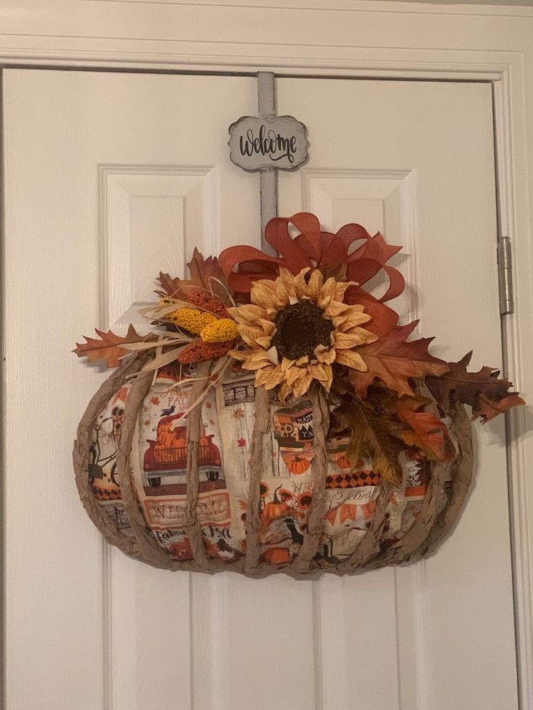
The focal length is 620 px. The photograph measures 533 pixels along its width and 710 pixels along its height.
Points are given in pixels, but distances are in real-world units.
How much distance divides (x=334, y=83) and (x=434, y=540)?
66 cm

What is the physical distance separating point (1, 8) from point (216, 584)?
2.73ft

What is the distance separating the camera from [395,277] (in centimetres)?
81

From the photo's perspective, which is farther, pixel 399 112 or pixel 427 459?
pixel 399 112

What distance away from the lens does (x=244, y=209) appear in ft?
2.88

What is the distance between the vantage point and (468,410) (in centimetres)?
88

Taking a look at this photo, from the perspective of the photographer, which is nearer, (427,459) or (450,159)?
(427,459)

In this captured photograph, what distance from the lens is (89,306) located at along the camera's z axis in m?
0.85

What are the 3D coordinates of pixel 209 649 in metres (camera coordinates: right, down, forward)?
(-0.08, 0.40, 0.85)

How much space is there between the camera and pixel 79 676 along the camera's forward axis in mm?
824

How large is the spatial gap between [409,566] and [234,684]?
286 mm

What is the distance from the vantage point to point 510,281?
0.90 metres

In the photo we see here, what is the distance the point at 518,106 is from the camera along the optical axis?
0.91 metres

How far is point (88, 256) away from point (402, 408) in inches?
18.4

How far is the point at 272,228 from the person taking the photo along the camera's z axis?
0.81 metres

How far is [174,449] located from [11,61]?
22.7 inches

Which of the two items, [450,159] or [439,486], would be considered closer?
[439,486]

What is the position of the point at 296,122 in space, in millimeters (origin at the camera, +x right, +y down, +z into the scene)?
(42, -326, 872)

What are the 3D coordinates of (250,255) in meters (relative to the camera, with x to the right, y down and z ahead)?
(-0.02, -0.13, 0.80)

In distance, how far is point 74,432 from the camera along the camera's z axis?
844mm

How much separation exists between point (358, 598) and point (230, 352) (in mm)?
395
